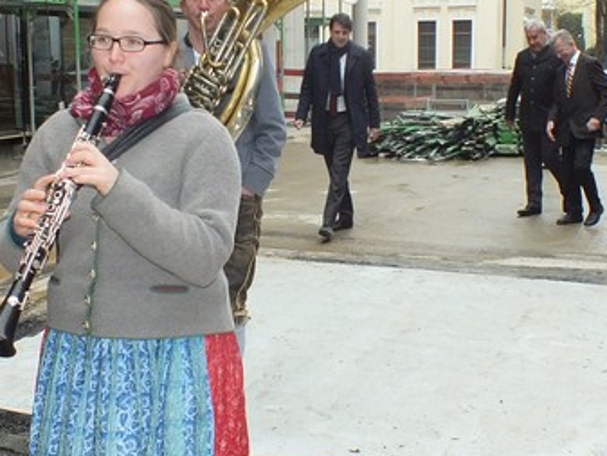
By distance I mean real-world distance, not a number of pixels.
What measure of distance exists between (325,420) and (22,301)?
2.06 meters

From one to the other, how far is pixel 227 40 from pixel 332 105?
4.58 m

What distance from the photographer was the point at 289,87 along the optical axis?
22163mm

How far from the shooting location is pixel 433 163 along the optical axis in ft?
42.6

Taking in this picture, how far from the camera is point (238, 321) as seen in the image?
11.3 ft

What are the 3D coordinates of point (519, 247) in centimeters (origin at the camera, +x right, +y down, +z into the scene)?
(176, 15, 717)

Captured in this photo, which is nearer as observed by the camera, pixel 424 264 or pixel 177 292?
pixel 177 292

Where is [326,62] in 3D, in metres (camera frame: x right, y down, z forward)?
(0.20, -1.45, 7.51)

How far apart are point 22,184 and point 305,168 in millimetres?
10344

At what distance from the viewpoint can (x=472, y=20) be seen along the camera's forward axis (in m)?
40.9

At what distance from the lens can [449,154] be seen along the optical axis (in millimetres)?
13209

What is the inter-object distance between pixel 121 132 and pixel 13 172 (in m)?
10.7

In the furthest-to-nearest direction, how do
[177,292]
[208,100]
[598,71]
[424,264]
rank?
[598,71] → [424,264] → [208,100] → [177,292]

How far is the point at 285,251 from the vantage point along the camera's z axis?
7027 mm

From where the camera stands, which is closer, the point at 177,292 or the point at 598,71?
the point at 177,292

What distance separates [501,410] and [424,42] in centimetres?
3994

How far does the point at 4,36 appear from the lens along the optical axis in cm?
1270

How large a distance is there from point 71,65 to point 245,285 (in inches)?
450

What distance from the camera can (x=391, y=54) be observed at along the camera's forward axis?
4259 centimetres

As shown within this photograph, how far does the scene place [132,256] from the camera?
197 cm

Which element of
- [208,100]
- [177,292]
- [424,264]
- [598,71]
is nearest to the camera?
[177,292]

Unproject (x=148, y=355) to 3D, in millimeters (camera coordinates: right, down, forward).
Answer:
(-340, 276, 1949)

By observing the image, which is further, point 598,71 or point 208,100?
point 598,71
